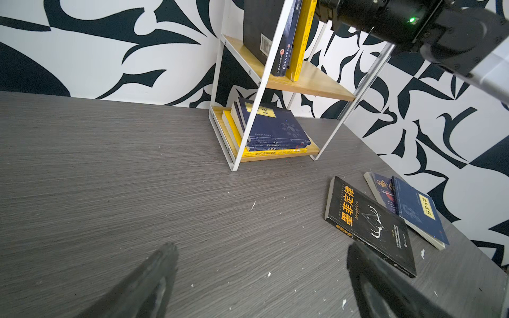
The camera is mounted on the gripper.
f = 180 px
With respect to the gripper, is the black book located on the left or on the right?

right

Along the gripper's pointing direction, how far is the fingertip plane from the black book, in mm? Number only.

251

